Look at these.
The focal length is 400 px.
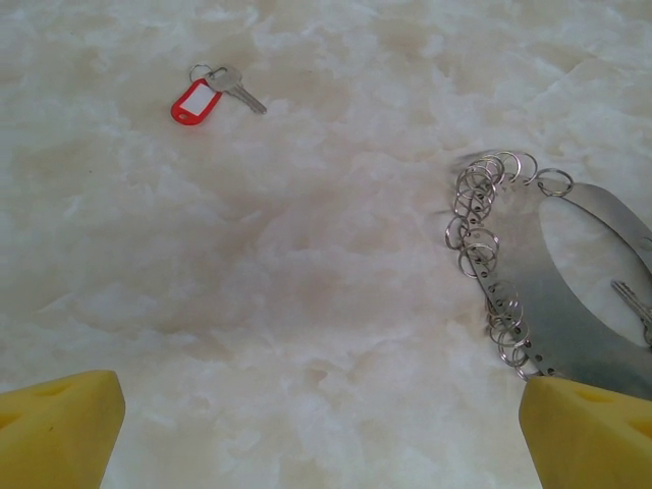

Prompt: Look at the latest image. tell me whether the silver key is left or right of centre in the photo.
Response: Left.

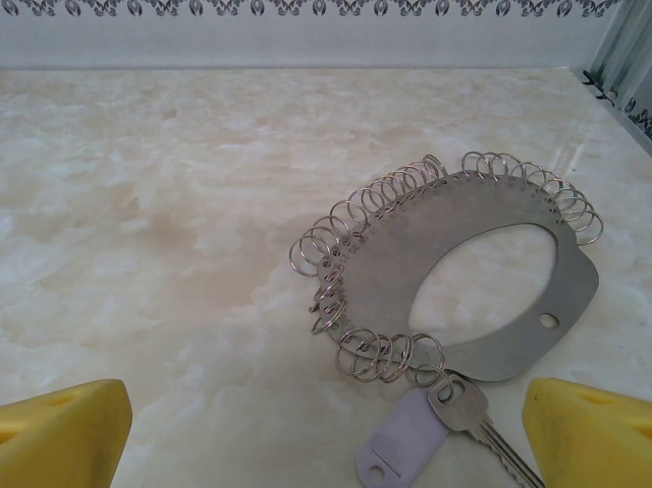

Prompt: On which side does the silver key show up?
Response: Right.

